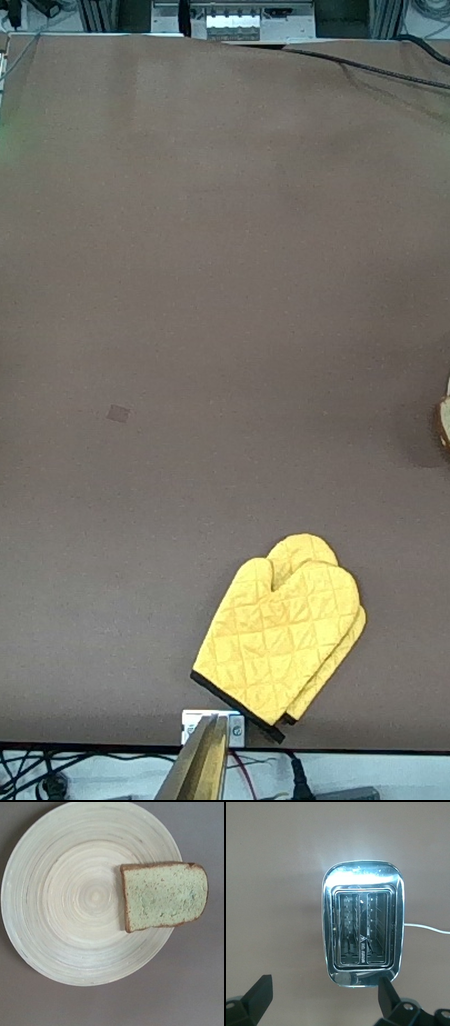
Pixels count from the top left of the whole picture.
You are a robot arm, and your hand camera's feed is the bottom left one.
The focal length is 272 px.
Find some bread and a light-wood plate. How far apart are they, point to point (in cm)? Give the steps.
Bread: pixel (165, 896), depth ≈ 45.0 cm
Light-wood plate: pixel (60, 892), depth ≈ 42.3 cm
Difference across the image ≈ 16.9 cm
Depth difference = 45.0 − 42.3 = 2.7 cm
Straight-line distance = √(difference across the image² + depth difference²) = √(16.9² + 2.7²) = 17.1 cm
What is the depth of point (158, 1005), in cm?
62.3
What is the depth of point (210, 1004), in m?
0.70
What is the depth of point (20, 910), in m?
0.39
